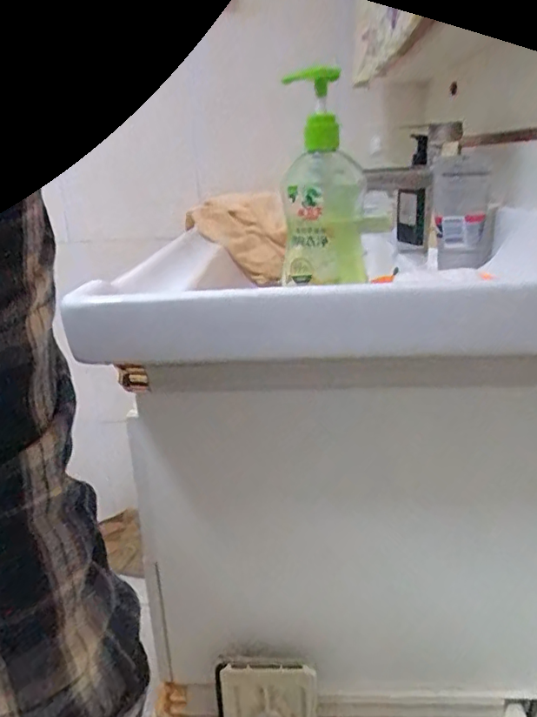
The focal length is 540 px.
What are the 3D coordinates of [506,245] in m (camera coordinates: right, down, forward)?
(0.308, -0.146, 0.705)

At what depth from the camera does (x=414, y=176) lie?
2.656ft

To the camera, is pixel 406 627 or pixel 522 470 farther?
pixel 406 627

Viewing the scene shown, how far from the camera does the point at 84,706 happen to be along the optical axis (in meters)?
0.264

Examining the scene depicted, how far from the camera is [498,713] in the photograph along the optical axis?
0.630m

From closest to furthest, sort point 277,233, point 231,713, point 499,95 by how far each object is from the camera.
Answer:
point 231,713, point 499,95, point 277,233

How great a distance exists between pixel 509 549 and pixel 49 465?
0.513 m

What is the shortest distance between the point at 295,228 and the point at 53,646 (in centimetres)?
36.1

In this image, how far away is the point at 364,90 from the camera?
1.011 m

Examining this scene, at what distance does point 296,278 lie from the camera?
493mm

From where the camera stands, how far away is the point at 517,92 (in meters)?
0.737

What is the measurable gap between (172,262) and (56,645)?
773 millimetres

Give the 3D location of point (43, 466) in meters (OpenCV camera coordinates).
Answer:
(-0.098, 0.047, 0.237)

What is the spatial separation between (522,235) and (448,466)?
0.297 m

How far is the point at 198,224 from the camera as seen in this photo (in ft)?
3.163

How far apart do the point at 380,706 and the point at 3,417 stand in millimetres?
609

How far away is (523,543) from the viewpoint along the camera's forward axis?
0.568 meters

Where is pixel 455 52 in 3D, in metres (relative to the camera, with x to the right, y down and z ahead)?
(0.308, -0.502, 0.894)

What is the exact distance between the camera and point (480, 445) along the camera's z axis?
1.845 ft

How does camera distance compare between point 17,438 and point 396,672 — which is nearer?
point 17,438

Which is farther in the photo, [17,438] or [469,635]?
[469,635]

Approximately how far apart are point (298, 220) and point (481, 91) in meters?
0.541

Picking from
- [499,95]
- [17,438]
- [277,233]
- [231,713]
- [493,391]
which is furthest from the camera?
[277,233]
